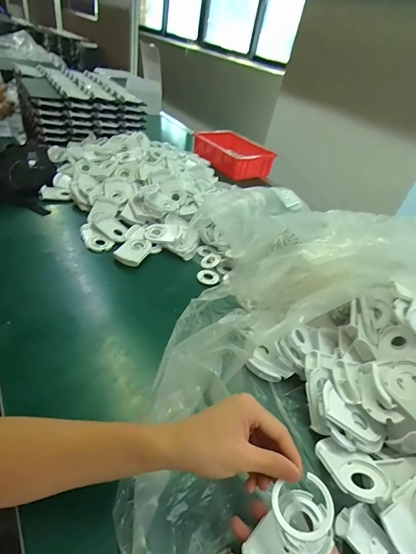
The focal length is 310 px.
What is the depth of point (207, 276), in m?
0.63
